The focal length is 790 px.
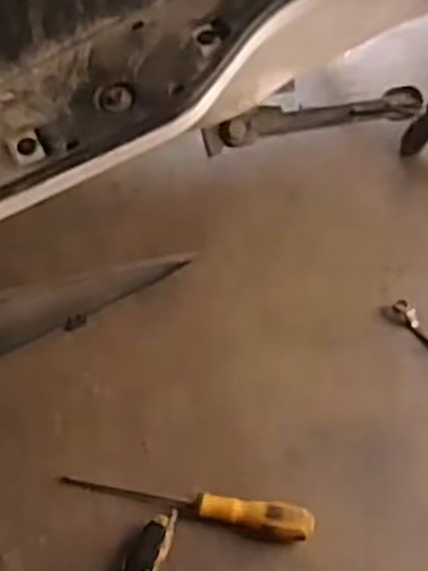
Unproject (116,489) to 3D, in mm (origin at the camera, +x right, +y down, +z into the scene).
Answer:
(-97, 204, 773)

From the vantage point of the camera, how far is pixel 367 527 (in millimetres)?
799

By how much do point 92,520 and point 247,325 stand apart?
0.940 ft

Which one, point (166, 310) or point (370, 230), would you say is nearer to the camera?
point (166, 310)

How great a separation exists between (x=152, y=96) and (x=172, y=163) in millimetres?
410

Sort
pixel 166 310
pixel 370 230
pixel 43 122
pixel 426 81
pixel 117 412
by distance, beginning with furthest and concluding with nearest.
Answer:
pixel 426 81 > pixel 370 230 > pixel 166 310 > pixel 117 412 > pixel 43 122

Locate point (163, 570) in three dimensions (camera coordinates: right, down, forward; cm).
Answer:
(-4.7, 27.0, 73.2)

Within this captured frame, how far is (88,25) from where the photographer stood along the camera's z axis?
26.26 inches

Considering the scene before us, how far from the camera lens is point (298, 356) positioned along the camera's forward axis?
894 millimetres

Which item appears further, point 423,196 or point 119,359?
point 423,196

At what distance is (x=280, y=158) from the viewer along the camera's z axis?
106.7 centimetres

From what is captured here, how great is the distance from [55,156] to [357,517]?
1.538 ft

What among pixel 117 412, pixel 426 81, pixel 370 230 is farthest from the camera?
pixel 426 81

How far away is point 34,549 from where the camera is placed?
0.73 metres

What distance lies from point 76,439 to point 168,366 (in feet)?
0.43

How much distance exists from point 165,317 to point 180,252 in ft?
0.33

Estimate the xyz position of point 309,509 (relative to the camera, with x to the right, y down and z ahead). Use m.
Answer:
(0.096, 0.226, 0.798)

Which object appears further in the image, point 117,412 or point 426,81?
point 426,81

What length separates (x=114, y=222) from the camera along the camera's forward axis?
97.4 cm

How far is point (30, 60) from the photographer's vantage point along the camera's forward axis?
0.65m

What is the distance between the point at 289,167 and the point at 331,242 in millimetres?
128

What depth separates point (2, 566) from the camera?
72.3 centimetres

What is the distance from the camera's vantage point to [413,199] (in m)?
1.05
